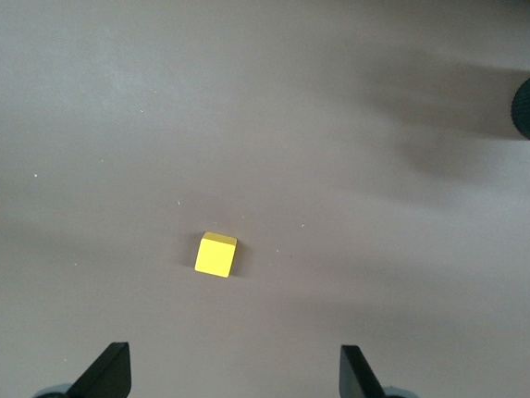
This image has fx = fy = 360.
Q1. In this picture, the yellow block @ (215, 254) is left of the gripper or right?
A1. left

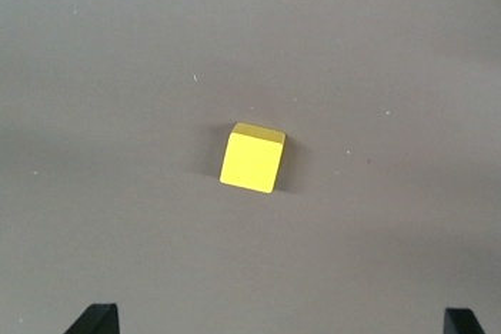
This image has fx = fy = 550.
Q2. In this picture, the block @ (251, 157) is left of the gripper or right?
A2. left

